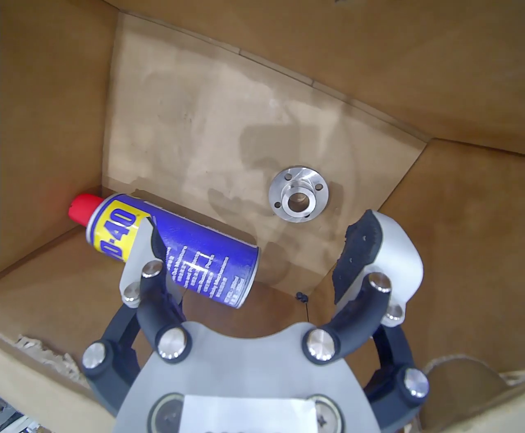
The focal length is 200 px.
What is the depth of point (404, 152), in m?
0.170
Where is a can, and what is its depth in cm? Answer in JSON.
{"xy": [208, 262], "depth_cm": 17.3}
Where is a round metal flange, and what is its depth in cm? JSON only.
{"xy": [297, 194], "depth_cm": 19.0}
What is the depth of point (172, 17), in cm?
13.1
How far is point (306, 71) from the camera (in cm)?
14.1
